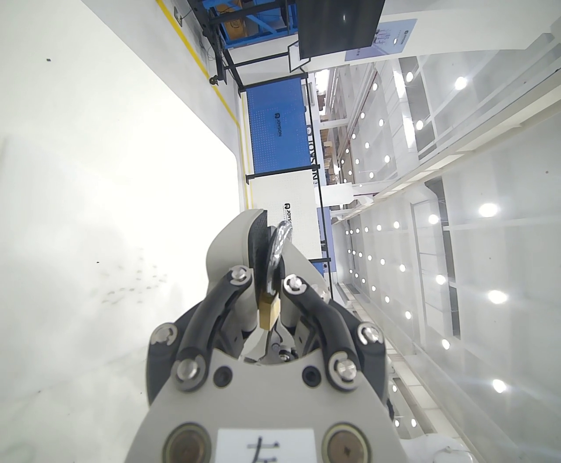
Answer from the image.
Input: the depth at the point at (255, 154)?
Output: approx. 3182 millimeters
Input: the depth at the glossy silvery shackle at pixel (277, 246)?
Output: approx. 117 millimeters
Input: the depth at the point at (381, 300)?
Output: approx. 6295 millimeters
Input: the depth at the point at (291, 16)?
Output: approx. 2112 millimeters
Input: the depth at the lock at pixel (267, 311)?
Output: approx. 120 millimeters
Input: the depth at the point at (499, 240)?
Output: approx. 3075 millimeters
